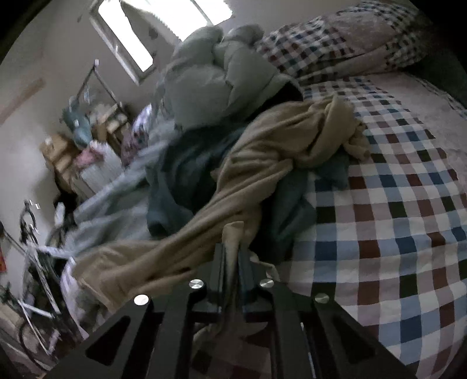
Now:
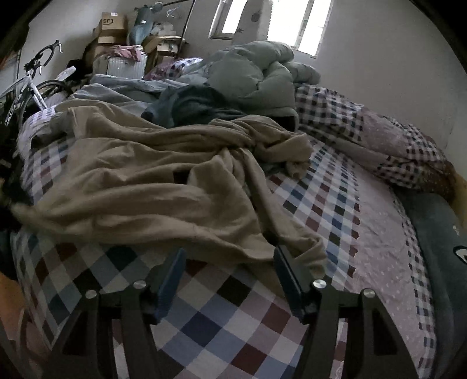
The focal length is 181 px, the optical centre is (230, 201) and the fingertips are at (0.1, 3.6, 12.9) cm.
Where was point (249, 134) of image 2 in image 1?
[281, 159]
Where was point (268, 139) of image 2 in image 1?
[305, 142]
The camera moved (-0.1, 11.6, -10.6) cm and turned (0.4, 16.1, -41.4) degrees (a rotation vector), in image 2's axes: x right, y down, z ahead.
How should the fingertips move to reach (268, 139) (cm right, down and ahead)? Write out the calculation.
Match in image 1: (305, 142)
Lens distortion: too large to triangulate
Depth by eye ≈ 33.2 cm
Right of the camera ≈ 7.4 cm
Down from the camera ≈ -12.2 cm
Offset = (right, down, depth) − fingertips = (7.4, -12.2, 33.2) − (0.1, 3.6, 12.9) = (7.3, -15.8, 20.3) cm
Is that point where the fingertips would close? no
